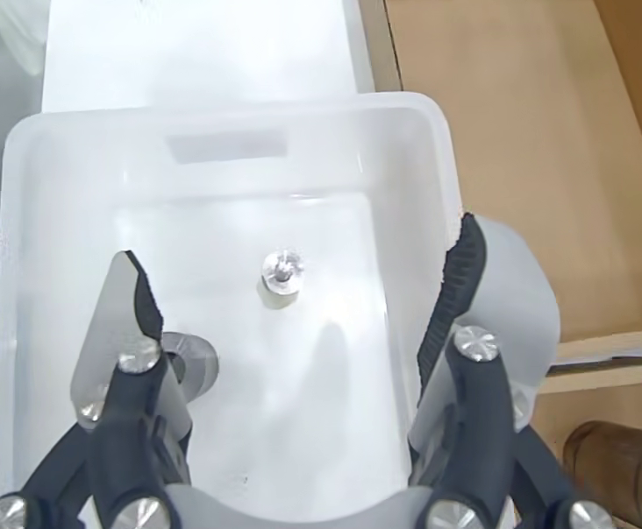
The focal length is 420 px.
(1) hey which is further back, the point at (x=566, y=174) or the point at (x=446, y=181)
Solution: point at (x=566, y=174)
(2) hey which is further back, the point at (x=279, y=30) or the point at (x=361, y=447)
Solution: point at (x=279, y=30)
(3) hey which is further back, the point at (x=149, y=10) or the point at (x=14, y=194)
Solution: point at (x=149, y=10)
